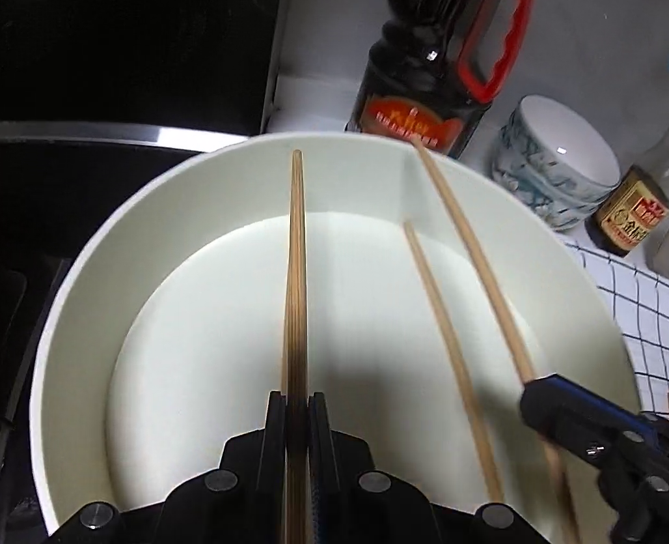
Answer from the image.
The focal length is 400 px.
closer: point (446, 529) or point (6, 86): Point (446, 529).
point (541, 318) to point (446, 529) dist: 21 centimetres.
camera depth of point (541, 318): 24 centimetres.
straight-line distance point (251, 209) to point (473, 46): 19 centimetres.
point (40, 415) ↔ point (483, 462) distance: 20 centimetres.
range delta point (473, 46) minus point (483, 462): 5 centimetres.
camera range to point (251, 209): 23 centimetres.
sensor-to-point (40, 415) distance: 10 centimetres.
